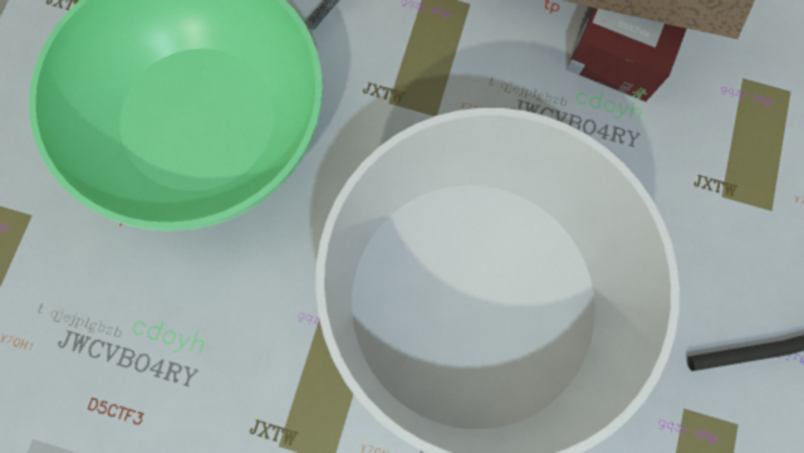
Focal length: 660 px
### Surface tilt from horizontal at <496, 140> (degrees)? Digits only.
85

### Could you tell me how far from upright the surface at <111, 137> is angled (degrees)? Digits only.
57

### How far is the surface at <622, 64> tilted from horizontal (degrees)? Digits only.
89

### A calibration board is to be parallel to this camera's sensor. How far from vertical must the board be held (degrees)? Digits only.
76

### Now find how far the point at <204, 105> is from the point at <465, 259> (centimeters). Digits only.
13.9

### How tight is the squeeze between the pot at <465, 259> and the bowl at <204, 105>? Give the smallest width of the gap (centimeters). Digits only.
3.2

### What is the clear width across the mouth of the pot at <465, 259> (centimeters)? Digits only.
11.8

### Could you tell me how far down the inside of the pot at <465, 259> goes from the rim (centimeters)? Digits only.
6.4

